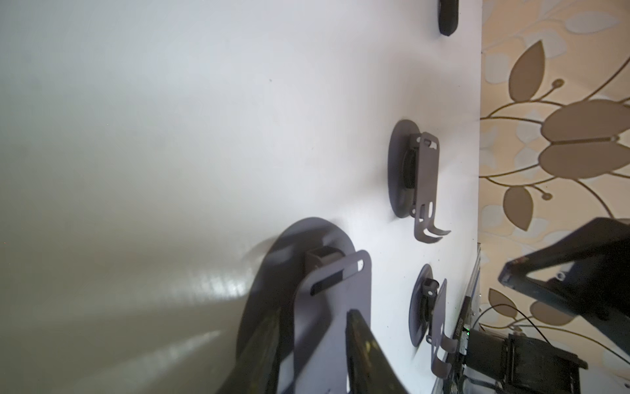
Input: Say the depth of the surface at (542,200).
A. 1096 millimetres
B. 528 millimetres
C. 2275 millimetres
Output: B
Input: Guess how far the surface at (143,348) is from the lens.
A. 66 millimetres
B. 37 millimetres
Output: A
Input: The surface at (485,28) is how far from the camera?
A. 512 millimetres
B. 108 millimetres
C. 235 millimetres
D. 1114 millimetres
Output: A
Input: Going by depth from the camera, is the surface at (366,310) the nearer one relative to the surface at (92,76)?
A. Yes
B. No
Output: B
Input: What distance is the surface at (241,270) from the camera at?
A. 56 millimetres
B. 88 millimetres
C. 214 millimetres
D. 137 millimetres
Output: B
Input: What is the distance between the camera and the surface at (300,198)?
A. 106 millimetres
B. 248 millimetres
C. 379 millimetres
D. 162 millimetres
Output: A
